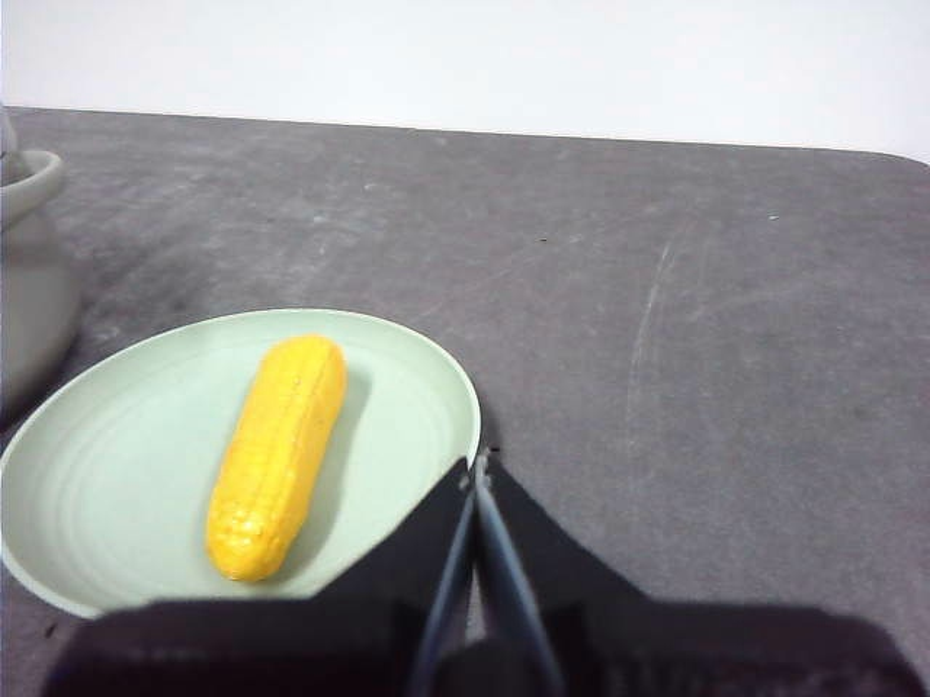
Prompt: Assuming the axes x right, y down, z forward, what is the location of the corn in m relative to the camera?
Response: (-0.080, 0.058, 0.241)

